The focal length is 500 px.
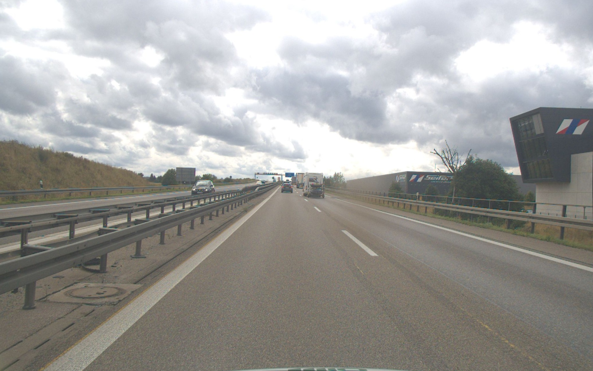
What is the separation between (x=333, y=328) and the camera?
5.27 m

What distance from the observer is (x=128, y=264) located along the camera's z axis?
365 inches

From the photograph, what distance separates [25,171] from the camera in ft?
166

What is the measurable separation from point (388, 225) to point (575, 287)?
11.4 metres

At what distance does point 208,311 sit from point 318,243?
7.24 metres

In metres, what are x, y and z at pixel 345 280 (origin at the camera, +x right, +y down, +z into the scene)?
(0.70, 1.49, 7.98)

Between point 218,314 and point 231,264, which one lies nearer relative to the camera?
point 218,314

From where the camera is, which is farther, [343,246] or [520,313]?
[343,246]

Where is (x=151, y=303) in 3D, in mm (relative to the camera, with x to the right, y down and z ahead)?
(-1919, 1474, 6382)

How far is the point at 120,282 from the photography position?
7659 mm

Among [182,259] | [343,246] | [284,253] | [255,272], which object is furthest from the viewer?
[343,246]

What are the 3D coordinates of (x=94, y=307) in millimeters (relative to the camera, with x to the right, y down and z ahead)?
(-2544, 1464, 6148)

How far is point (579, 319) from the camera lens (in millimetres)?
5877

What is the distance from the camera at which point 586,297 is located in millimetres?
7023

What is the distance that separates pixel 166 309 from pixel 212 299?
684mm

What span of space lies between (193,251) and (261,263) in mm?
2373

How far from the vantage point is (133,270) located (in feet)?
28.5

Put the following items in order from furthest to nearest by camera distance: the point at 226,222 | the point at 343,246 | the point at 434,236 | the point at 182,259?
the point at 226,222
the point at 434,236
the point at 343,246
the point at 182,259

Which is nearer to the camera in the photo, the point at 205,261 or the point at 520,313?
the point at 520,313

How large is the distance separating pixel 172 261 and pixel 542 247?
31.2 ft

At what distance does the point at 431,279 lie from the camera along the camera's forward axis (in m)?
8.14

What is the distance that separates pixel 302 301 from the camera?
655 centimetres

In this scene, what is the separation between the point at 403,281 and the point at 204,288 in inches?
122
